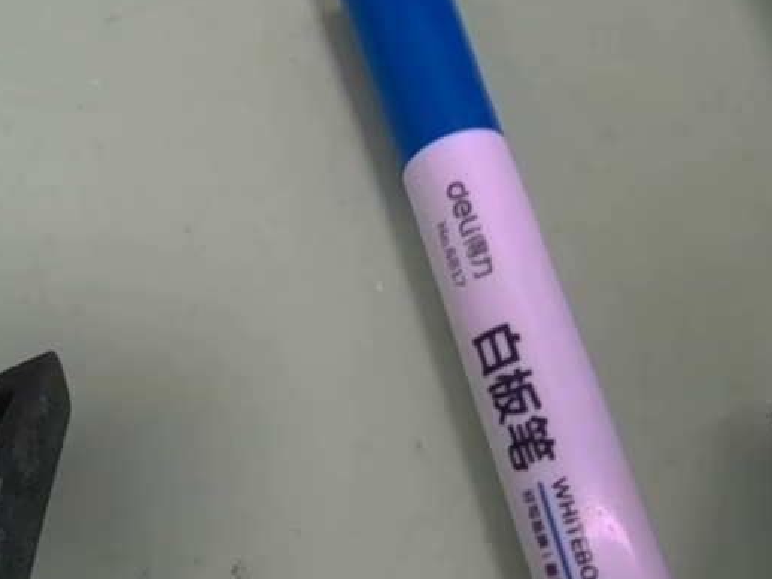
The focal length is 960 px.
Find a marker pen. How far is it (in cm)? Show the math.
Position in the image: (571, 500)
Edge pixels: (492, 452), (608, 413)
Size in the image = sqrt((608 - 492)**2 + (452 - 413)**2) = 122 px
Real size ~ 1.5 cm
Distance from the camera = focal length * real size / size in the image = 960 * 1.5 / 122 = 11.8 cm
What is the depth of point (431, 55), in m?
0.136
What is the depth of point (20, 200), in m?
0.149
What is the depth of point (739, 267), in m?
0.141
